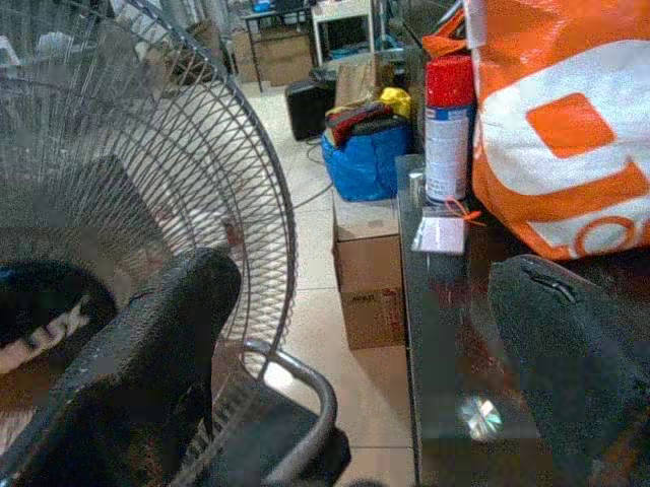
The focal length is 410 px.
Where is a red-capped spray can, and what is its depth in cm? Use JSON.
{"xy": [450, 78], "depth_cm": 47.0}
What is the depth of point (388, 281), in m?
0.977
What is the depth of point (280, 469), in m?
0.439
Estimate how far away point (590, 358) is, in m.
0.066
